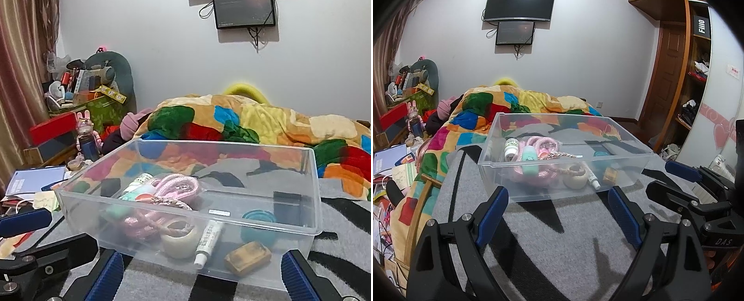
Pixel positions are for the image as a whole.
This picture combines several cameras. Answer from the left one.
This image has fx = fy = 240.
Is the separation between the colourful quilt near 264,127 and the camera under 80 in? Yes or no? yes
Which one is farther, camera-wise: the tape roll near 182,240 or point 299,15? point 299,15
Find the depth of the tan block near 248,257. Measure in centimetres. approximately 16.6 cm
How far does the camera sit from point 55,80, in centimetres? approximately 191.5 cm
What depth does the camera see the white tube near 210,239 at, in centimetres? approximately 17.3 cm
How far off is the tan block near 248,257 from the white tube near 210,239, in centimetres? approximately 3.3 cm
